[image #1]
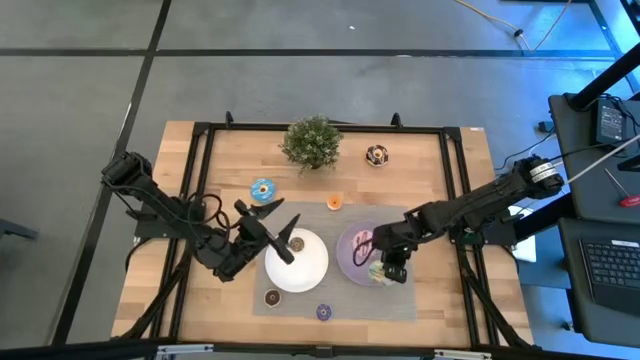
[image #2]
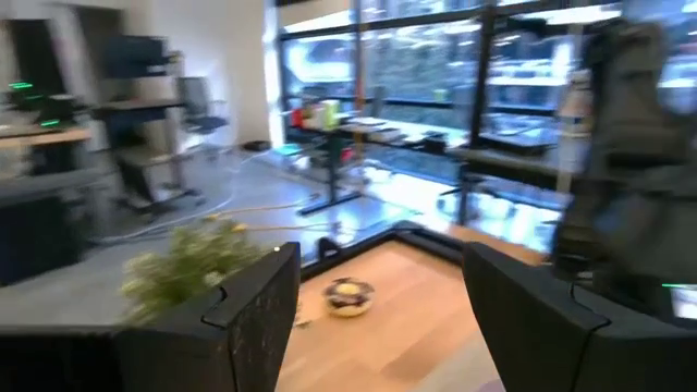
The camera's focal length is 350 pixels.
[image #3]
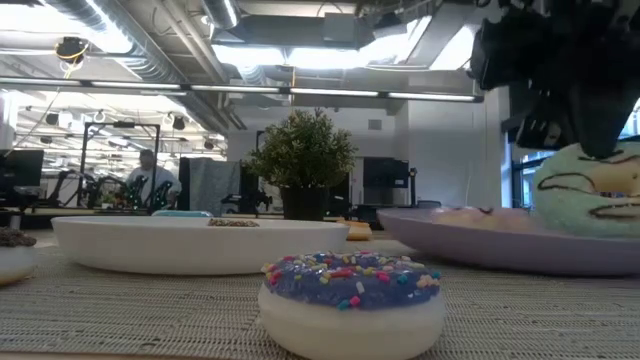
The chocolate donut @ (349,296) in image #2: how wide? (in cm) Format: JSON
{"estimate_cm": 8.3}
